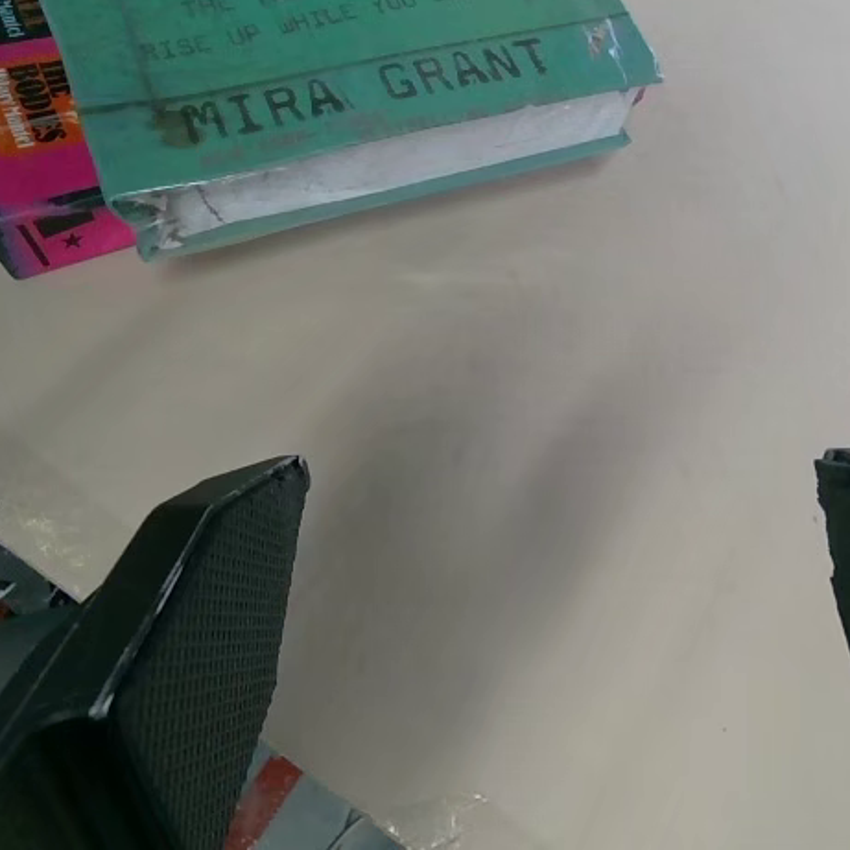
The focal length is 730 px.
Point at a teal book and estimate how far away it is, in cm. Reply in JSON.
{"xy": [257, 98], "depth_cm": 18.3}
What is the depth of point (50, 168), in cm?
18.6
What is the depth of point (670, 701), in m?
0.185
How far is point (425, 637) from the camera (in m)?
0.181
